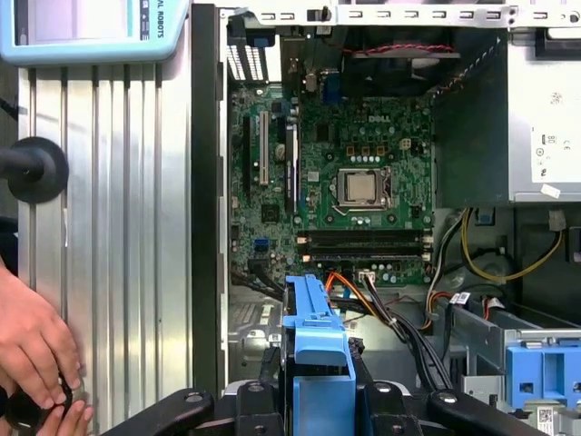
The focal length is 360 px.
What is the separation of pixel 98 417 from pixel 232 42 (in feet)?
1.545

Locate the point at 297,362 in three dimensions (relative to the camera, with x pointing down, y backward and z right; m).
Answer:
(0.049, -0.125, 0.003)

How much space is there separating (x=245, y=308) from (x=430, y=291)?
0.217 meters

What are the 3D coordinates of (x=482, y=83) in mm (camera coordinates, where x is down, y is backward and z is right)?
(-131, -334, 181)

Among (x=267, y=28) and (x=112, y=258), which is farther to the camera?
(x=112, y=258)

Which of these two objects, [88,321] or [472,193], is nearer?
[472,193]

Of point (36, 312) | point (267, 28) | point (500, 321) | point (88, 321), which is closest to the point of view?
point (267, 28)

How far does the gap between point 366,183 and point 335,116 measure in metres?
0.090

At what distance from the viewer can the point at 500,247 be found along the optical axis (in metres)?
0.441

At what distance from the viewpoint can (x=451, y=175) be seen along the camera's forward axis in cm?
40.3

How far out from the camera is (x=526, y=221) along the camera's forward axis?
0.423m

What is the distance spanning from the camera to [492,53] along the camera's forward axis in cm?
31.5

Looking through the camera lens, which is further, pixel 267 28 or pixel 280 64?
pixel 280 64

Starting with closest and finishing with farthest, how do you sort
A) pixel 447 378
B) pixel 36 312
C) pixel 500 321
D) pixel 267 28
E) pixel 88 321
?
1. pixel 267 28
2. pixel 447 378
3. pixel 500 321
4. pixel 36 312
5. pixel 88 321

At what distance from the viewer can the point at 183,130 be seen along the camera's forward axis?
0.451 meters

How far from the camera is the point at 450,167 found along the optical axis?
406 millimetres

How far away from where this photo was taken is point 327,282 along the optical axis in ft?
1.301

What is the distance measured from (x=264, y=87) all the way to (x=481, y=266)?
0.345m

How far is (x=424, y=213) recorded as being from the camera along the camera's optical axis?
43.4cm

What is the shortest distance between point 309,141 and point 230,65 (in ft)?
0.403

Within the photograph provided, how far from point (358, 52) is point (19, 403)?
0.524 m

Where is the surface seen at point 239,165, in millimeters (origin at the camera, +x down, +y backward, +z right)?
(-69, -433, -60)

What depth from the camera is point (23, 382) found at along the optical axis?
38.5 cm
